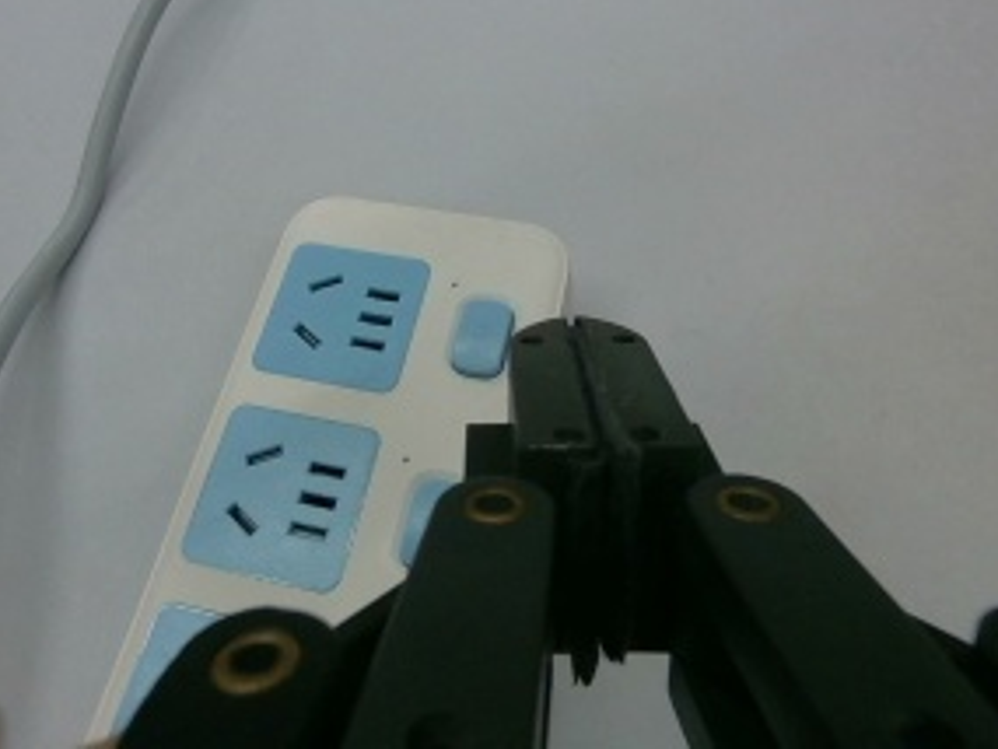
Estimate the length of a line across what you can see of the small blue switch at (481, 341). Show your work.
Physical size: about 1.8 cm
Opposite edges: (472, 377), (491, 302)
Size in the image = sqrt((491 - 472)^2 + (377 - 302)^2) = 77 px
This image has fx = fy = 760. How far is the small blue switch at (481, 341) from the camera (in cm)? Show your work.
Depth = focal length * physical size / size in the image = 760 * 1.8 / 77 = 17.8 cm
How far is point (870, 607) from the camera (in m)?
0.06
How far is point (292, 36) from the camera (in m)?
0.26
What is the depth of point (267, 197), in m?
0.23
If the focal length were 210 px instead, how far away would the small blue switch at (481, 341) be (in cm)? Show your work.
Depth = focal length * physical size / size in the image = 210 * 1.8 / 77 = 4.9 cm
